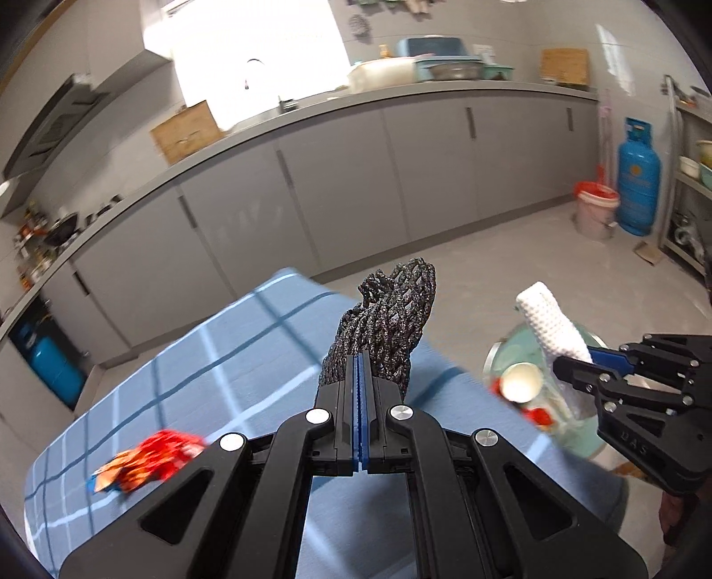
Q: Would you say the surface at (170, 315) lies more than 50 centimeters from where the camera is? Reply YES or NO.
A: YES
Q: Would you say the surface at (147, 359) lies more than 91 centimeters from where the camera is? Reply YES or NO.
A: YES
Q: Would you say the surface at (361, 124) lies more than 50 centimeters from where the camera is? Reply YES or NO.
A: YES
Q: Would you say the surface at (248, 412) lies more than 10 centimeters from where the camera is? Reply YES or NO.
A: YES
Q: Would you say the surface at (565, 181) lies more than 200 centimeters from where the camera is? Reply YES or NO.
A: NO
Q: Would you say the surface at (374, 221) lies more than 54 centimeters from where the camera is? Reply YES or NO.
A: YES
